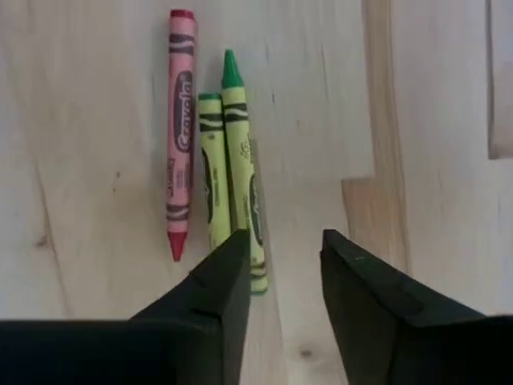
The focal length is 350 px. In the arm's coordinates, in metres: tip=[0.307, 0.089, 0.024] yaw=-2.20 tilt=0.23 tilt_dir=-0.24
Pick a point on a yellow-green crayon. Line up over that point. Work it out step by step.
Yellow-green crayon: at (246, 198)
Going straight down, the gripper lands at: (292, 226)
Offset right in the picture ≈ -0.017 m
Offset up in the picture ≈ 0.012 m
Picture right, in the arm's axes = (cos(yaw), sin(yaw)) = (cos(-2.20), sin(-2.20)) = (-0.589, -0.808)
Picture up, in the arm's axes = (-sin(yaw), cos(yaw)) = (0.808, -0.589)
Move = offset right * picture right + offset up * picture up = -0.017 * (-0.589, -0.808) + 0.012 * (0.808, -0.589) = (0.020, 0.007) m
Target = tip + move = (0.307, 0.089) + (0.020, 0.007) = (0.327, 0.096) m
Length of the move = sqrt(0.020^2 + 0.007^2) = 0.021 m
Lined up before the move (within 0.02 m)? 0.021 >= 0.02, so no
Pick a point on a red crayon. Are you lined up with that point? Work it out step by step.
Red crayon: at (182, 20)
Going straight down, the gripper lands at: (292, 226)
Offset right in the picture ≈ -0.040 m
Offset up in the picture ≈ 0.075 m
Picture right, in the arm's axes = (cos(yaw), sin(yaw)) = (cos(-2.20), sin(-2.20)) = (-0.589, -0.808)
Picture up, in the arm's axes = (-sin(yaw), cos(yaw)) = (0.808, -0.589)
Move = offset right * picture right + offset up * picture up = -0.040 * (-0.589, -0.808) + 0.075 * (0.808, -0.589) = (0.084, -0.012) m
Target = tip + move = (0.307, 0.089) + (0.084, -0.012) = (0.391, 0.077) m
Length of the move = sqrt(0.084^2 + (-0.012)^2) = 0.085 m
Lined up (within 0.02 m)? 0.085 >= 0.02, so no
